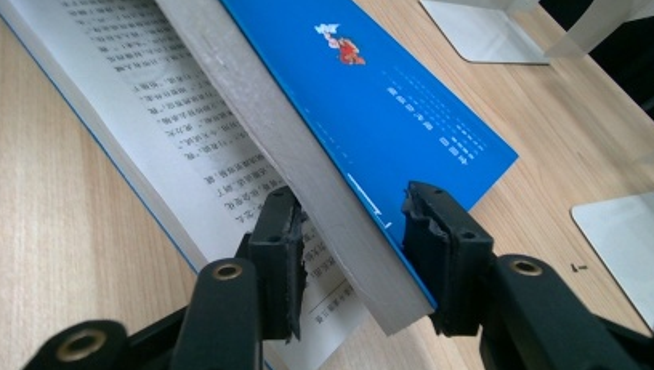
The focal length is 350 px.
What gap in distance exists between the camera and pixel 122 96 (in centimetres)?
14.4

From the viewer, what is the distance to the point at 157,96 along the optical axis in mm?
152

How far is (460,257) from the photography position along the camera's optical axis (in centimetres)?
7.3

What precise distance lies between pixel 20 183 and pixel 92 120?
0.034 metres

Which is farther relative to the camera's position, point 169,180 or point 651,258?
point 651,258

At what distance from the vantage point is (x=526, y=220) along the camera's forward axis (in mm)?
215

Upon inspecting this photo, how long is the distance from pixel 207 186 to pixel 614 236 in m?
0.265

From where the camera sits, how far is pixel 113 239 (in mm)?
125

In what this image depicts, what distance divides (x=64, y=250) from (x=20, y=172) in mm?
37

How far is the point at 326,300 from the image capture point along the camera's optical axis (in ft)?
0.394

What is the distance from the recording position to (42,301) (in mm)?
108

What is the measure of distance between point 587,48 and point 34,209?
1.416ft

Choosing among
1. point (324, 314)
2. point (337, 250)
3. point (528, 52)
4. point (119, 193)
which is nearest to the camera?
point (337, 250)

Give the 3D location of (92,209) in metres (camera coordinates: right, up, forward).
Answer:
(-0.087, -0.009, 0.128)

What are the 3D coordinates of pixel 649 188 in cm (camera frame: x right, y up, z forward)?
(27.2, -0.3, 29.3)

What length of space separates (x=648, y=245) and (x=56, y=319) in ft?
1.113

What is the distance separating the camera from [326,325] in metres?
0.113

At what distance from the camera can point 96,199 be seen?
131mm

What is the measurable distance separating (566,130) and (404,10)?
6.87 inches

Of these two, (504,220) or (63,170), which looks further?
(504,220)

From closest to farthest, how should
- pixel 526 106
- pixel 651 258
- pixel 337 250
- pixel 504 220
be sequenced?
pixel 337 250 < pixel 504 220 < pixel 651 258 < pixel 526 106

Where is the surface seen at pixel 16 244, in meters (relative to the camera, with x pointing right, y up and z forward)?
(-0.103, -0.020, 0.114)

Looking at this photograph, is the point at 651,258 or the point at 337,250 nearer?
the point at 337,250
